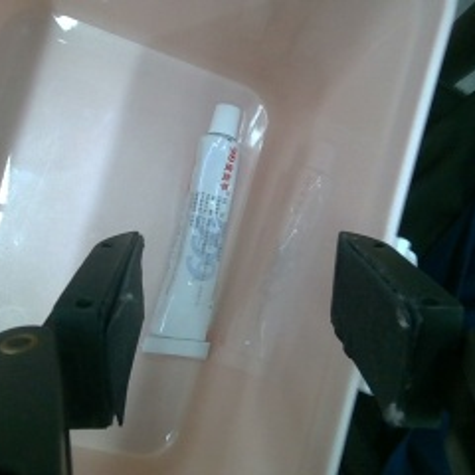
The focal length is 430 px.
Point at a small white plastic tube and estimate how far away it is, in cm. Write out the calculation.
Pixel: (175, 339)
Edges: (174, 353), (241, 112)
Apparent size = sqrt((241 - 174)^2 + (353 - 112)^2) = 250 px
Real size: about 13.2 cm
Depth = focal length * real size / apparent size = 430 * 13.2 / 250 = 22.7 cm
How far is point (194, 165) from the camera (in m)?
0.226
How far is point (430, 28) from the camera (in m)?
0.120
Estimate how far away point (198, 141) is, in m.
0.228
